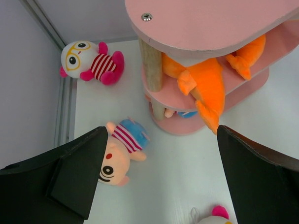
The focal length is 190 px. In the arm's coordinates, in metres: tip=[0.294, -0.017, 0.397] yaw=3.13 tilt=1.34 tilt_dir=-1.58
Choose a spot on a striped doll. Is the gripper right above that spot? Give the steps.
Striped doll: at (120, 152)
Spot straight below the gripper: (167, 180)
Error right in the picture ≈ -0.105 m
Error up in the picture ≈ 0.052 m
Picture right, in the arm's axes = (cos(yaw), sin(yaw)) = (cos(3.13), sin(3.13)) = (-1.000, 0.012)
Picture up, in the arm's axes = (-sin(yaw), cos(yaw)) = (-0.012, -1.000)
Move = error right × picture right + error up × picture up = -0.105 × (-1.000, 0.012) + 0.052 × (-0.012, -1.000) = (0.104, -0.053) m
New position = tip + move = (0.294, -0.017) + (0.104, -0.053) = (0.398, -0.070) m
Length of the move = √(0.104² + (-0.053)²) = 0.117 m
Lined up (within 0.02 m)? 0.117 ≥ 0.02, so no
